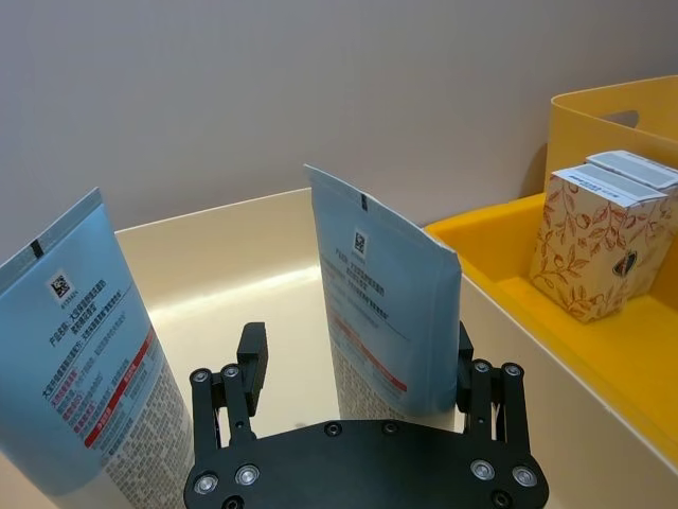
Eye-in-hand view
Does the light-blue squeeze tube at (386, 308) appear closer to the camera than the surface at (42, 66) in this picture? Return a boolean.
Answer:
True
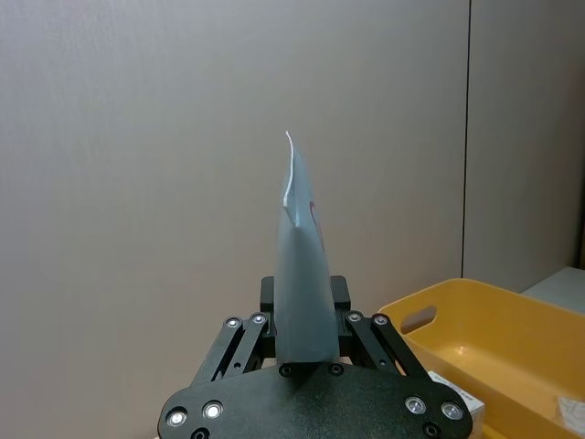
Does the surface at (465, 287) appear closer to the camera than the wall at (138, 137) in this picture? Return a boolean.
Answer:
False
